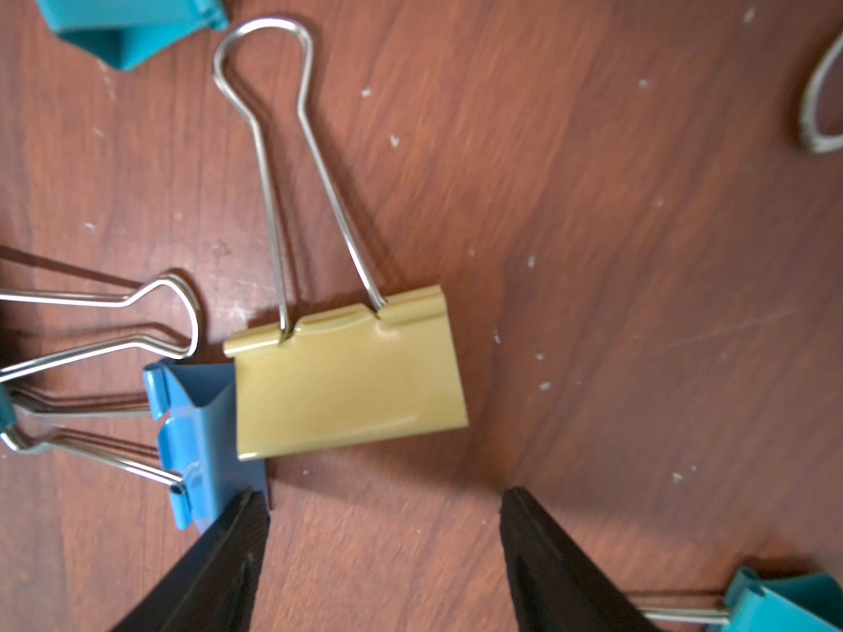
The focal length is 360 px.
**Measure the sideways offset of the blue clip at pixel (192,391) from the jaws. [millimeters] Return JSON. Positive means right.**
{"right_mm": -45}

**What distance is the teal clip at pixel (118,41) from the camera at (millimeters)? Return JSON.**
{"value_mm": 66}

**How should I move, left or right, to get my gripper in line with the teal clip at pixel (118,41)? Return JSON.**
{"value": "left"}

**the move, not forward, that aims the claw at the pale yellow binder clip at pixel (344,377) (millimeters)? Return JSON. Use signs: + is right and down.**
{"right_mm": -10, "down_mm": -41}

